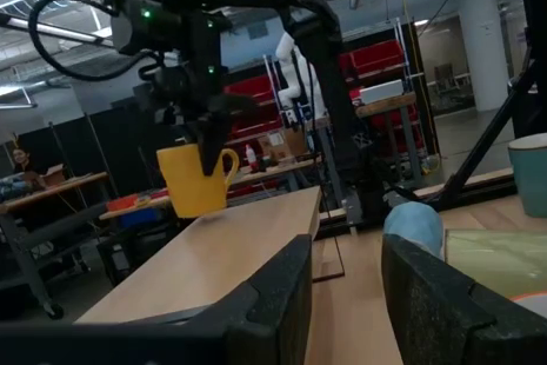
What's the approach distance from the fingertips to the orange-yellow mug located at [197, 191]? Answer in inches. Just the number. 15.3
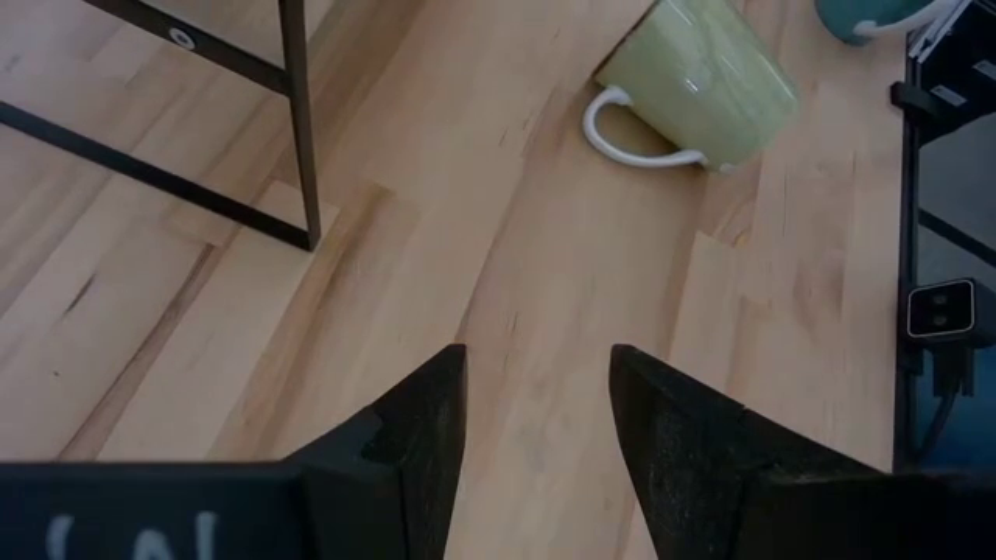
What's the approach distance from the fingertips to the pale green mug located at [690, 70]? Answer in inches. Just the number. 10.1
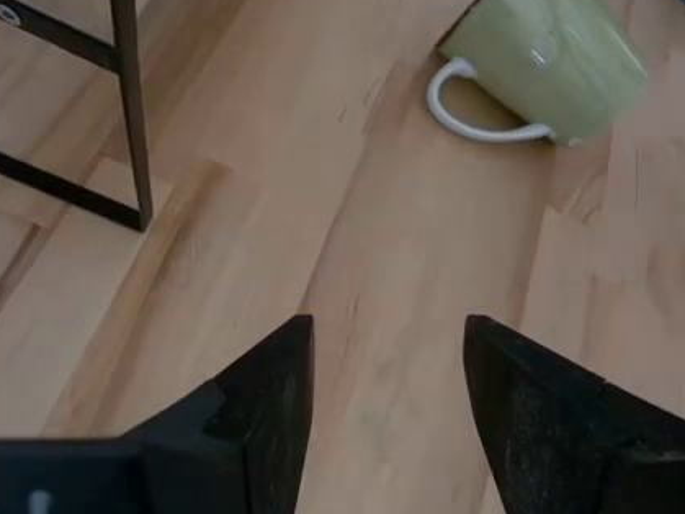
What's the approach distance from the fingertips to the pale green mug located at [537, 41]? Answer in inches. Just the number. 10.2
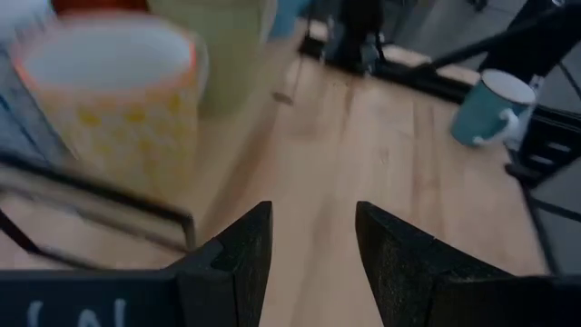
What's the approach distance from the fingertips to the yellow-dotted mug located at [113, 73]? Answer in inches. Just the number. 4.0
